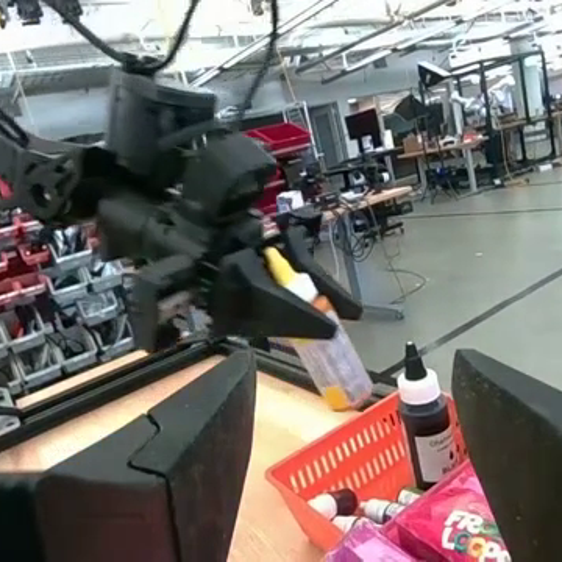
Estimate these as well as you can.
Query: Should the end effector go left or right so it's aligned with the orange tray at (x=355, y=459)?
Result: right
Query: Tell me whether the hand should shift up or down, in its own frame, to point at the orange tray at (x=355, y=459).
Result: down
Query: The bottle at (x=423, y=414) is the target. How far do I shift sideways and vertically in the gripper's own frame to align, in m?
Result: right 0.069 metres, down 0.144 metres
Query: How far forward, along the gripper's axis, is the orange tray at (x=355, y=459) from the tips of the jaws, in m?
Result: approx. 0.215 metres
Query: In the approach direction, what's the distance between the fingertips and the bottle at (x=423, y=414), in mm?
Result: approx. 189 millimetres
